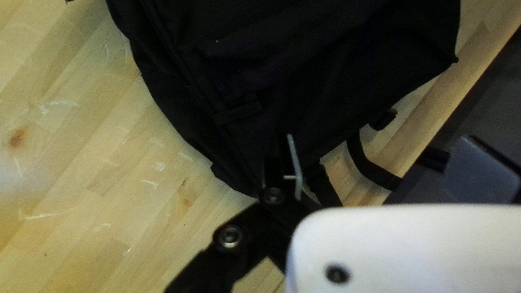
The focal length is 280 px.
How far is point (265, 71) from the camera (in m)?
0.259
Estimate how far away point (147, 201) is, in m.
0.340
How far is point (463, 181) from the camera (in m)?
0.143
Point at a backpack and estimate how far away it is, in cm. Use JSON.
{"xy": [254, 58], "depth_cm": 25.3}
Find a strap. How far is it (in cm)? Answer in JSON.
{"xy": [317, 179], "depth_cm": 39.0}
